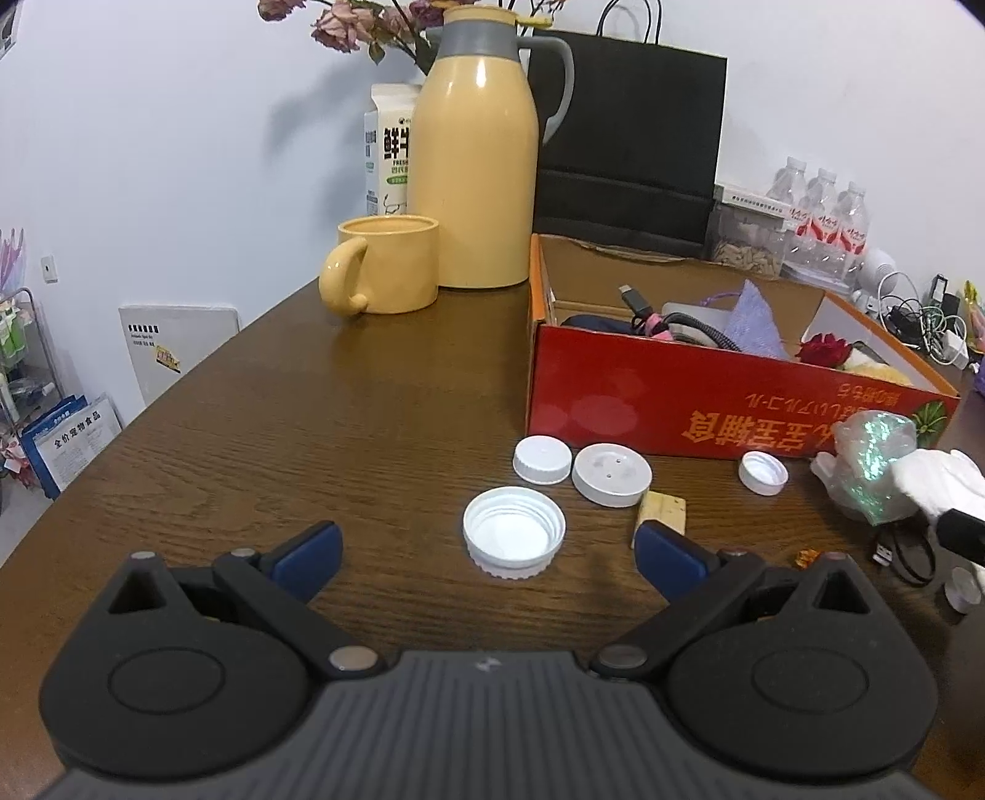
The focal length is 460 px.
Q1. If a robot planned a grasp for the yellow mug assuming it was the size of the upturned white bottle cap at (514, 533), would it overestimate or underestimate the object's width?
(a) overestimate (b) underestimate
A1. b

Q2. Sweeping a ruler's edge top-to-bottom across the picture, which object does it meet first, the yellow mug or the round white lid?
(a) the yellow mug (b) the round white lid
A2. a

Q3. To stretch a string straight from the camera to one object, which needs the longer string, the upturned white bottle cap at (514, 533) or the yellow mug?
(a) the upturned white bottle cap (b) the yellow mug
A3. b

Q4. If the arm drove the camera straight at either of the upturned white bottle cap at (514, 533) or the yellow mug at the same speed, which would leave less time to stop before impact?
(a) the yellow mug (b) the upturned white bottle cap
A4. b

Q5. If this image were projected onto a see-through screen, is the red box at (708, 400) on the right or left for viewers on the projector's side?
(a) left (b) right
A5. b

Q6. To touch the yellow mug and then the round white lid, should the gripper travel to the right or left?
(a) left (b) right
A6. b

